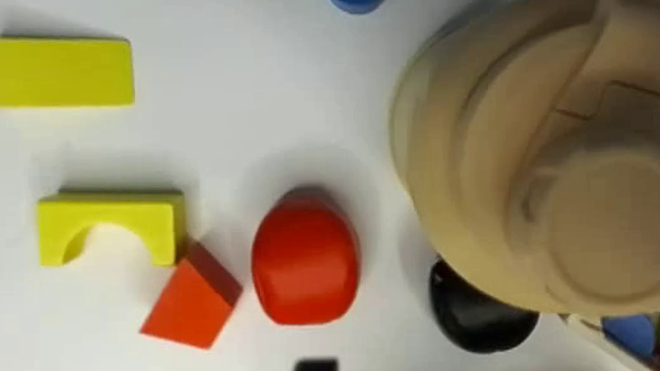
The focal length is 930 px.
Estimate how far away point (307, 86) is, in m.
0.44
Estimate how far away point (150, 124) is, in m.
0.44
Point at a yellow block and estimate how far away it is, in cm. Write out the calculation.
Position in the image: (41, 70)
Endpoints: (55, 38), (55, 106)
Apparent size = 106 − 38 = 68 px
True size ≈ 3.0 cm
Depth = focal length × true size / apparent size = 930 × 3.0 / 68 = 41.0 cm
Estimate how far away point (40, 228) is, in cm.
42.1
